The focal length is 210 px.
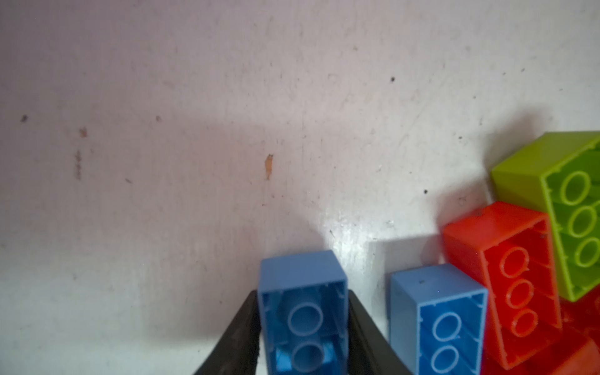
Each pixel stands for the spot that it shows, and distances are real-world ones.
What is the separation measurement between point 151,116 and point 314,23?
0.069 m

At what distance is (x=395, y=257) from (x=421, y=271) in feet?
0.041

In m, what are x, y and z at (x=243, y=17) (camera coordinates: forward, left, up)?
(0.076, 0.021, 0.056)

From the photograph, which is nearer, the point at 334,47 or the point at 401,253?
the point at 334,47

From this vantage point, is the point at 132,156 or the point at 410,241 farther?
the point at 410,241

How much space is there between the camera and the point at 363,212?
0.097m

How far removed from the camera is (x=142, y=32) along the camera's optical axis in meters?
0.072

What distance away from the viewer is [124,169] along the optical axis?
3.13 inches

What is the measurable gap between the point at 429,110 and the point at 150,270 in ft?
0.445

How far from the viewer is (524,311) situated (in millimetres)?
93

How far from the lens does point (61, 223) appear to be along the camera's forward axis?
8.0 centimetres

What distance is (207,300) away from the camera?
0.308ft

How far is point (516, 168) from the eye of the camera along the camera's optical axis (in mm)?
91

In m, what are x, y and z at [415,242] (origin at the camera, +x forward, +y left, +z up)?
(0.105, -0.056, -0.028)

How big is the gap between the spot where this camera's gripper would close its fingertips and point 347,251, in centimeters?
3.1

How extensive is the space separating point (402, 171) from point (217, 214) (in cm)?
8.3

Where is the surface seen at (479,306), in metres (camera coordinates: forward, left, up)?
(0.088, -0.074, -0.048)

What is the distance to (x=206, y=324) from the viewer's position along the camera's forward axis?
3.78 inches

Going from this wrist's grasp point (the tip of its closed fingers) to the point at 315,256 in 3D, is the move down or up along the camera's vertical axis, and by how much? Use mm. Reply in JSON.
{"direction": "up", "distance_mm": 22}

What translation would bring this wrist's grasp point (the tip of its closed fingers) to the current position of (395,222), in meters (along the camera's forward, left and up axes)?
(0.007, -0.046, 0.033)

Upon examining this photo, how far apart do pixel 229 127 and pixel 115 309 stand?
0.087 m

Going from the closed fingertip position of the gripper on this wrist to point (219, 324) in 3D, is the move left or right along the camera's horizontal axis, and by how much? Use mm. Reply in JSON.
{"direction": "left", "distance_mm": 37}

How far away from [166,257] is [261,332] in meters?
0.054

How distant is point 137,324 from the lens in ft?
0.300
